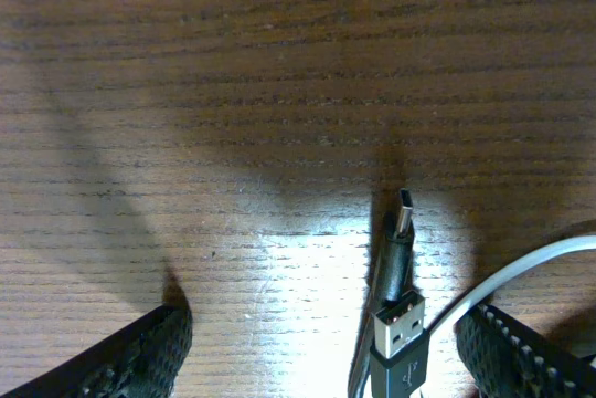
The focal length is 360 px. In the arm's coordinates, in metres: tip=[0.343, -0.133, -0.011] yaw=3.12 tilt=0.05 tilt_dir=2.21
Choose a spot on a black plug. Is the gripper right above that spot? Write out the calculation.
Black plug: at (397, 332)
Spot straight below the gripper: (323, 322)
Gap right in the picture ≈ 0.018 m
Gap up in the picture ≈ 0.007 m (as if seen from straight overhead; perspective puts the point's pixel below the landing spot)
Picture right, in the arm's axes = (cos(yaw), sin(yaw)) = (cos(3.12), sin(3.12)) = (-1.000, 0.022)
Picture up, in the arm's axes = (-sin(yaw), cos(yaw)) = (-0.022, -1.000)
Move = gap right * picture right + gap up * picture up = 0.018 * (-1.000, 0.022) + 0.007 * (-0.022, -1.000) = (-0.018, -0.007) m
Target = tip + move = (0.343, -0.133) + (-0.018, -0.007) = (0.325, -0.140) m
Distance to move = sqrt((-0.018)^2 + (-0.007)^2) = 0.019 m
Lined up (within 0.02 m)? 0.019 < 0.02, so yes
